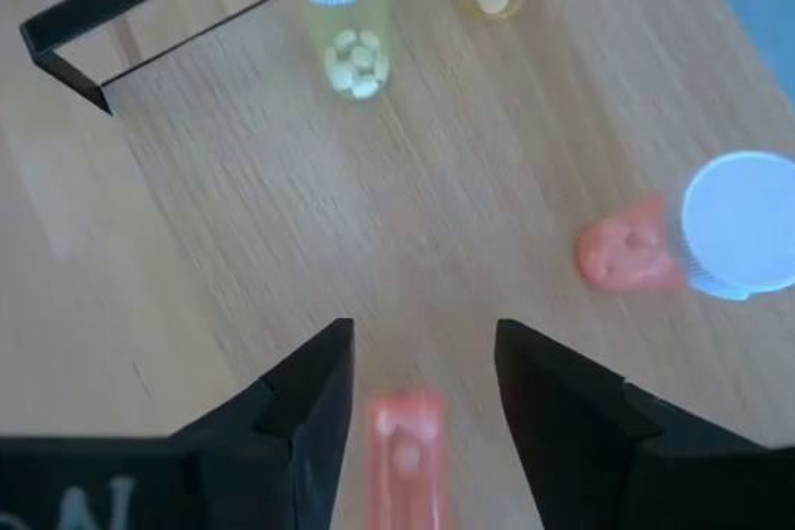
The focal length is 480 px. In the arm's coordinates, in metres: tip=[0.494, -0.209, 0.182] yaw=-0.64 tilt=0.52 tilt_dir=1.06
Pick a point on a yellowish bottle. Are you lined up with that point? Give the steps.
Yellowish bottle: at (348, 22)
Going straight down, the gripper lands at: (418, 344)
Offset right in the picture: about -0.022 m
Offset up in the picture: about 0.103 m
Picture right, in the arm's axes = (cos(yaw), sin(yaw)) = (cos(-0.64), sin(-0.64)) = (0.802, -0.597)
Picture up, in the arm's axes = (-sin(yaw), cos(yaw)) = (0.597, 0.802)
Move = offset right * picture right + offset up * picture up = -0.022 * (0.802, -0.597) + 0.103 * (0.597, 0.802) = (0.044, 0.096) m
New position = tip + move = (0.494, -0.209) + (0.044, 0.096) = (0.538, -0.113) m
Distance to move = sqrt(0.044^2 + 0.096^2) = 0.106 m
Lined up (within 0.02 m)? 0.106 >= 0.02, so no
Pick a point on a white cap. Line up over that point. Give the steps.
White cap: at (748, 214)
Going straight down, the gripper lands at: (418, 344)
Offset right in the picture: about 0.058 m
Offset up in the picture: about 0.024 m
Picture right, in the arm's axes = (cos(yaw), sin(yaw)) = (cos(-0.64), sin(-0.64)) = (0.802, -0.597)
Picture up, in the arm's axes = (-sin(yaw), cos(yaw)) = (0.597, 0.802)
Move = offset right * picture right + offset up * picture up = 0.058 * (0.802, -0.597) + 0.024 * (0.597, 0.802) = (0.061, -0.015) m
New position = tip + move = (0.494, -0.209) + (0.061, -0.015) = (0.555, -0.224) m
Distance to move = sqrt(0.061^2 + (-0.015)^2) = 0.063 m
Lined up before moving (within 0.02 m)? 0.063 >= 0.02, so no
